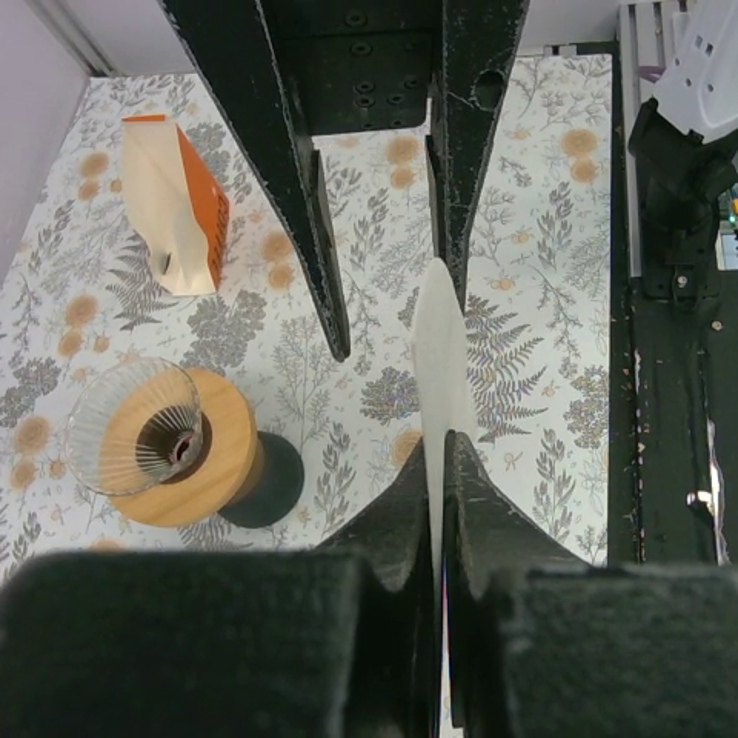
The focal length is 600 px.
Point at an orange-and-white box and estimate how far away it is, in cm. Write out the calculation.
Pixel: (176, 200)
Edges: (174, 122), (174, 292)
Size in the image = 292 - 122 = 170 px
Actual size ≈ 17.9 cm
Depth = focal length × actual size / size in the image = 600 × 17.9 / 170 = 63.2 cm
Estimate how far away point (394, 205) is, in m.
0.67
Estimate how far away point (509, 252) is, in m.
0.63
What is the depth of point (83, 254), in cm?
71.2
